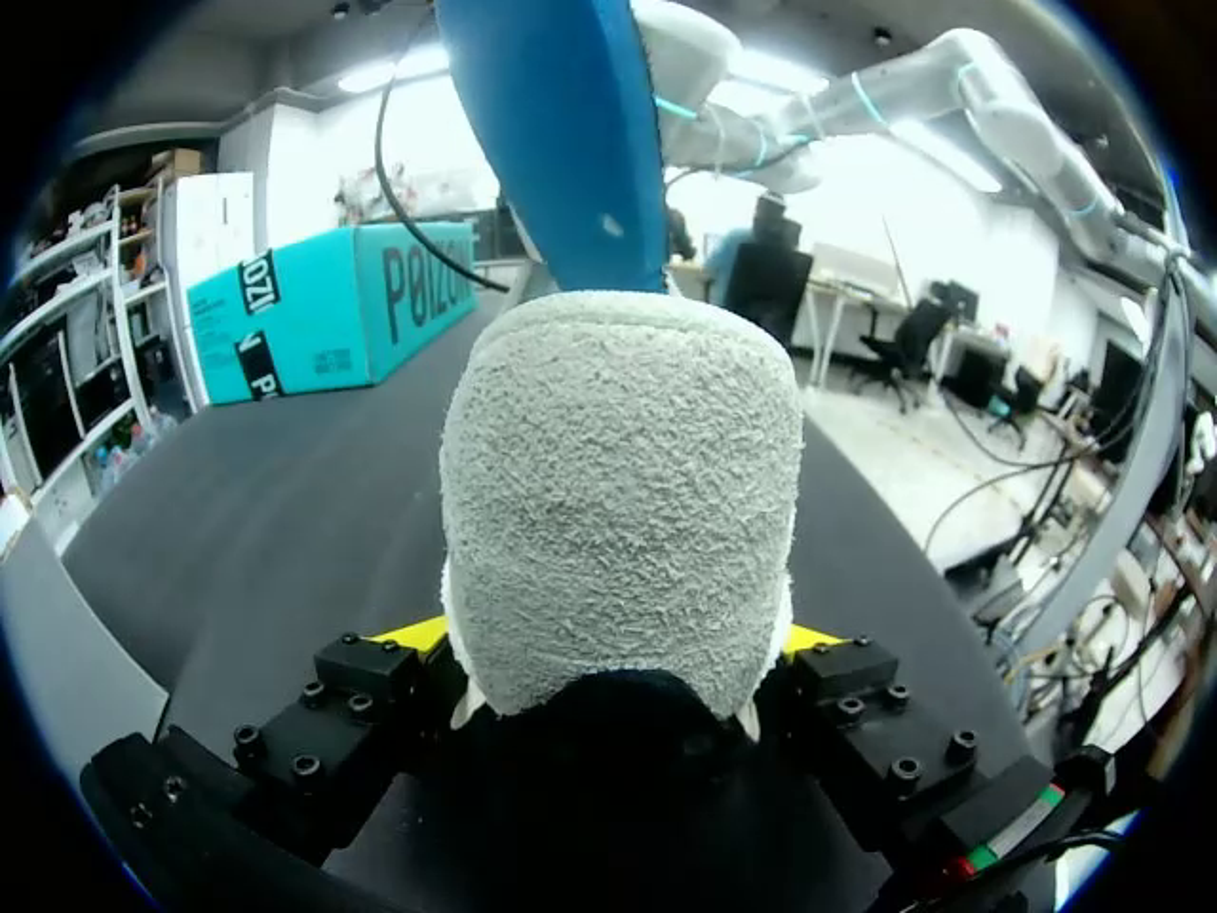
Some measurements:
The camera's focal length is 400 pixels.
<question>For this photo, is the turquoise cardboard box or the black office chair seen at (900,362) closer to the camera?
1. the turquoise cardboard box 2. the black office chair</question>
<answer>1</answer>
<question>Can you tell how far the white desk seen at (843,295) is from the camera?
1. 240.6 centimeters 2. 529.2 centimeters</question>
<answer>1</answer>
